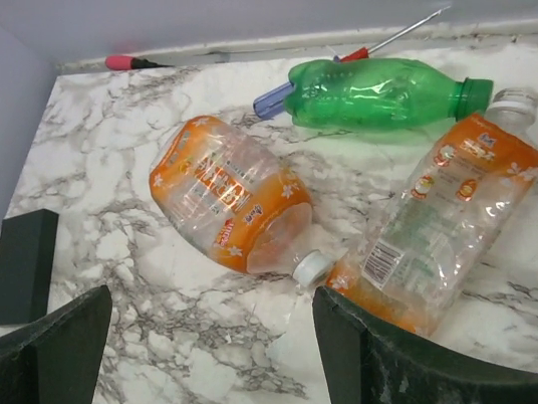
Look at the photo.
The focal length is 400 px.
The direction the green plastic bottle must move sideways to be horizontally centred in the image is left.
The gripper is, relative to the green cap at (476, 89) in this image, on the left.
